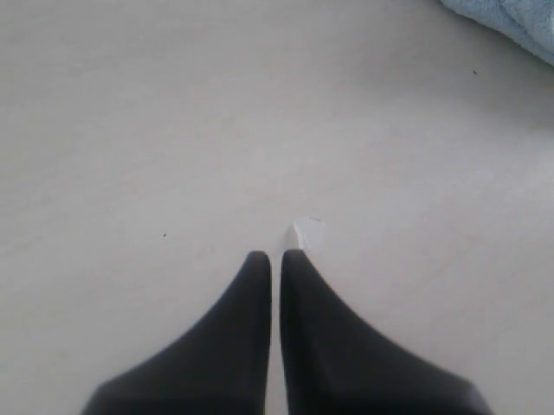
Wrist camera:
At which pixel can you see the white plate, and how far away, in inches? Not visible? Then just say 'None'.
None
Locate a white fleck and estimate the distance from the camera (inches). Not visible? Then just say 'None'.
(309, 233), 9.9 in
Do you think the spot at (77, 155) or the spot at (450, 223) is closer to the camera?
The spot at (77, 155).
